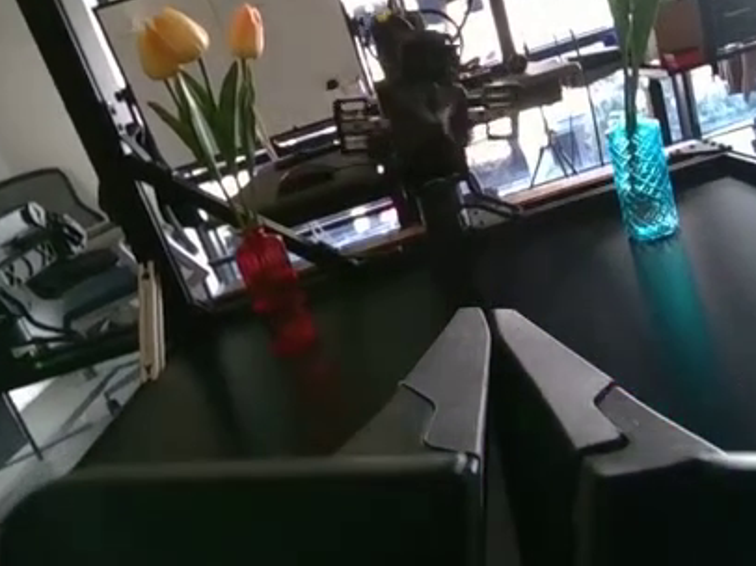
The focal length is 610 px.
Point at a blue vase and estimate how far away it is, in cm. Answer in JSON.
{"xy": [635, 149], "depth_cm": 60.1}
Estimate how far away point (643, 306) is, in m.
0.500
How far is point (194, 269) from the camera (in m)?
0.799
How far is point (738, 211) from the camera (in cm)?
63.0
